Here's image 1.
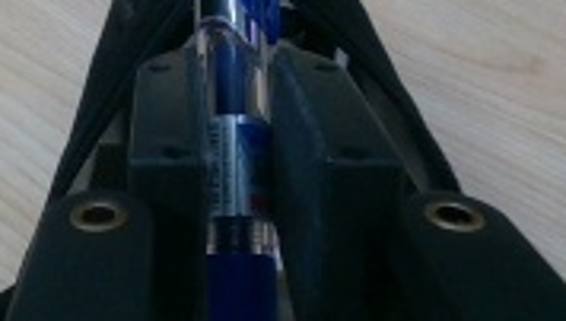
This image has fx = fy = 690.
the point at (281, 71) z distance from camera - 102 millimetres
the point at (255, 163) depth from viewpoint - 99 millimetres
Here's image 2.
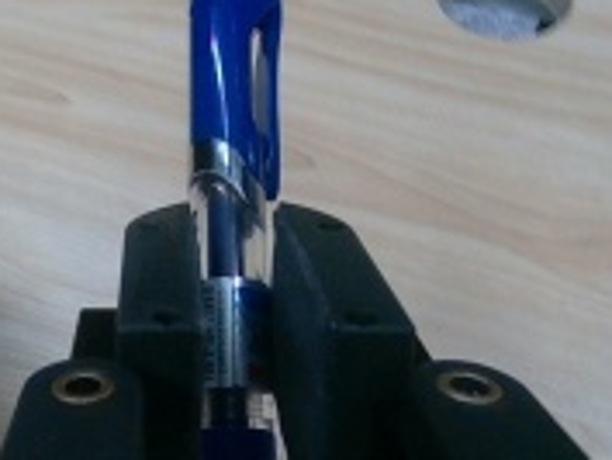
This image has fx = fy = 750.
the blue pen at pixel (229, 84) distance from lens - 109 millimetres
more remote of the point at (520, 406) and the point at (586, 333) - the point at (586, 333)
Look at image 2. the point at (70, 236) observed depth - 248 millimetres
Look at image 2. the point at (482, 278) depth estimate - 245 millimetres
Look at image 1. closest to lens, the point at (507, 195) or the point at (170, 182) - the point at (170, 182)
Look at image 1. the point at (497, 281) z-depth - 68 millimetres
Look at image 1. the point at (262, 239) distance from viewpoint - 97 millimetres
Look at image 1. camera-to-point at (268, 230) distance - 98 millimetres
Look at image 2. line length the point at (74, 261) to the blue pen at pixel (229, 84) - 153 millimetres
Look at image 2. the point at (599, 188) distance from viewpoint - 264 millimetres
